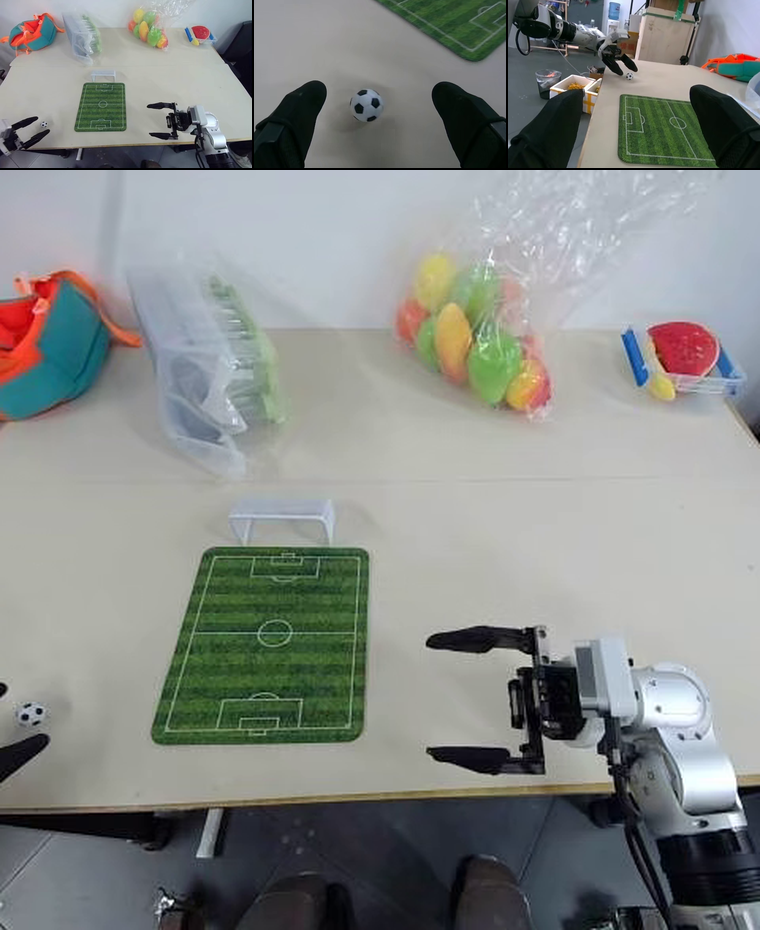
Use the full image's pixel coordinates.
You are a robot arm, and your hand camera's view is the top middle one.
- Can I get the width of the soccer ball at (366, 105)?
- 2.1 cm
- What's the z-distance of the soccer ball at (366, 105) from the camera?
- 10.4 cm
